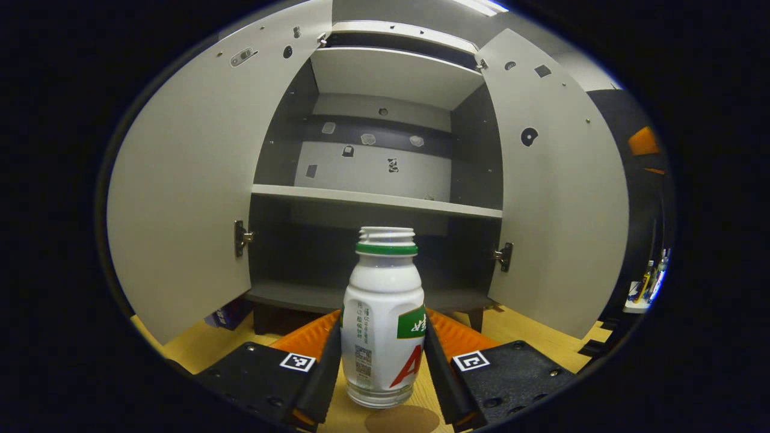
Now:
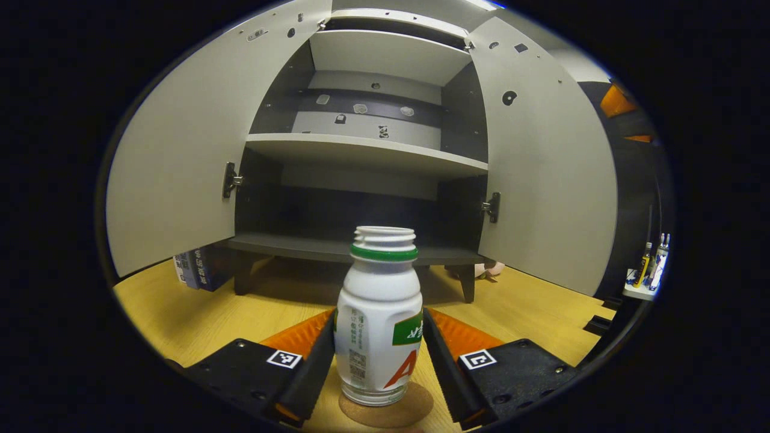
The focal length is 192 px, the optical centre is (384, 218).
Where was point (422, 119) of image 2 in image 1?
[432, 149]
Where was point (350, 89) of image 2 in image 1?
[356, 116]
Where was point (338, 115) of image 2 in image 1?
[345, 147]
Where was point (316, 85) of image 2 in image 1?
[320, 111]
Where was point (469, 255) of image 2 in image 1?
[479, 299]
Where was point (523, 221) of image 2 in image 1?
[532, 274]
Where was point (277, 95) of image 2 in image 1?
[280, 125]
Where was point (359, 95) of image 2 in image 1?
[366, 123]
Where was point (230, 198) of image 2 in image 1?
[243, 256]
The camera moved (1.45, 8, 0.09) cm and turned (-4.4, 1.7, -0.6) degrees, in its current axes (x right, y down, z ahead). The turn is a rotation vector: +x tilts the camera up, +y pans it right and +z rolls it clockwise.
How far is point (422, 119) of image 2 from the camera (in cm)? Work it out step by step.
Same point in image 1: (432, 149)
Lens distortion: too large to triangulate
Depth ≈ 55.9 cm
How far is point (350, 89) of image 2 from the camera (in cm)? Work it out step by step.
Same point in image 1: (356, 116)
Lens distortion: too large to triangulate
Depth ≈ 49.6 cm
